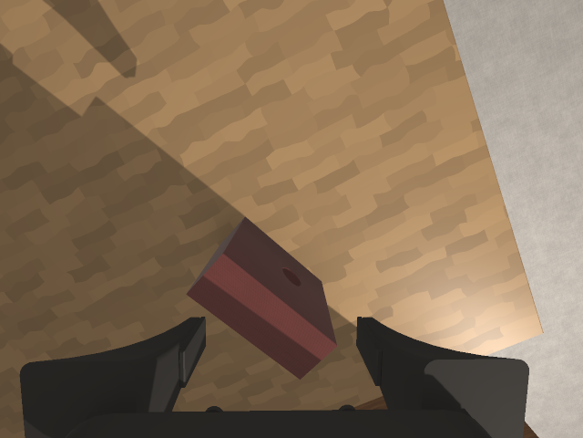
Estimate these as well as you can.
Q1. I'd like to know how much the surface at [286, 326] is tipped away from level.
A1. 0 degrees

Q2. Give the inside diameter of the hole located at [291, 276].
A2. 20 mm

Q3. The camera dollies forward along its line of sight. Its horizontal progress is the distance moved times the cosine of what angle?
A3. 75 degrees

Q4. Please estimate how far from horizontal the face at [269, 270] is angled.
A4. 90 degrees

